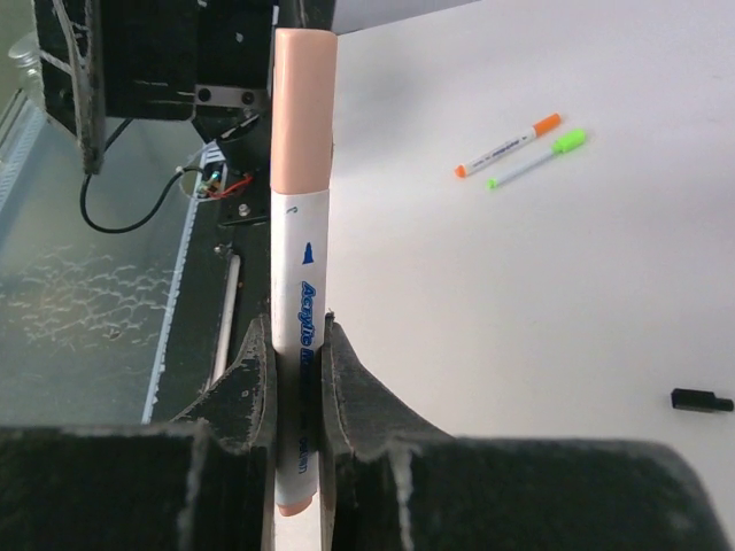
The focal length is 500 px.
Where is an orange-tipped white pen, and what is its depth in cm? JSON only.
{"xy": [551, 121], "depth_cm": 51.5}
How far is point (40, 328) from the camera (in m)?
0.580
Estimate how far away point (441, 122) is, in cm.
57.2
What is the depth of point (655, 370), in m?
0.369
